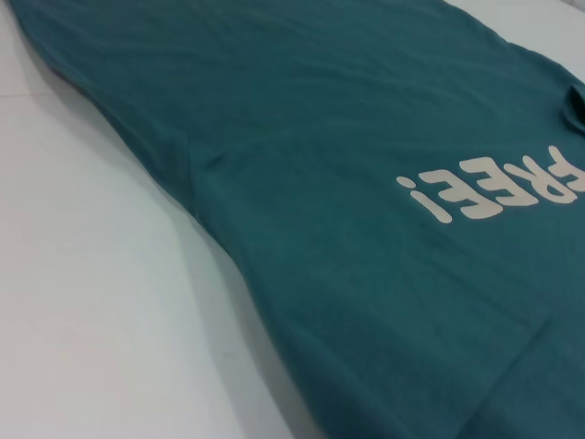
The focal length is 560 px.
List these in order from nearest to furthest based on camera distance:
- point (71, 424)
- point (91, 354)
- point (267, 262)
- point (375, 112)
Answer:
1. point (71, 424)
2. point (91, 354)
3. point (267, 262)
4. point (375, 112)

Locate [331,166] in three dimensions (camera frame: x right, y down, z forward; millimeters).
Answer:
(25, -34, 365)

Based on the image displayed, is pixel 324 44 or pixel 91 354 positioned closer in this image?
pixel 91 354

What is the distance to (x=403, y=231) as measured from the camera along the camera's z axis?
325mm

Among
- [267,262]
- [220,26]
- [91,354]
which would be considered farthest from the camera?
[220,26]

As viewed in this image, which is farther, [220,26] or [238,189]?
[220,26]

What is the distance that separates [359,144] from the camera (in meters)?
0.398

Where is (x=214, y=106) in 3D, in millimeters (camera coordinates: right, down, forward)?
(-54, -79, 394)

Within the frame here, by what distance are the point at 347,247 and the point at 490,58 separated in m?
0.399

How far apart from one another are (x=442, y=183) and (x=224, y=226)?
162 mm

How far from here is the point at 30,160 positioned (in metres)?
0.307

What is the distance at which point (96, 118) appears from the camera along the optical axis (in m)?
0.355

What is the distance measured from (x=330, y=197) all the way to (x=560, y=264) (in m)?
0.139

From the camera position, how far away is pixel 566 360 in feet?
0.893

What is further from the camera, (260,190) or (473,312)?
(260,190)

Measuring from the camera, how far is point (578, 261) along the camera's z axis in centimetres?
34.1

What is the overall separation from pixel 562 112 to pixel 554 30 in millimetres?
303

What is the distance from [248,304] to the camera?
0.861 feet

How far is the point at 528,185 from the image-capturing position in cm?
40.2

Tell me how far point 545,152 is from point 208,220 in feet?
0.960

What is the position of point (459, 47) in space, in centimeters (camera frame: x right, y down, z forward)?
(18.0, -18.6, 61.6)

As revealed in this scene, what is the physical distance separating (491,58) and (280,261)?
17.14 inches

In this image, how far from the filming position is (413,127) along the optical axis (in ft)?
1.436
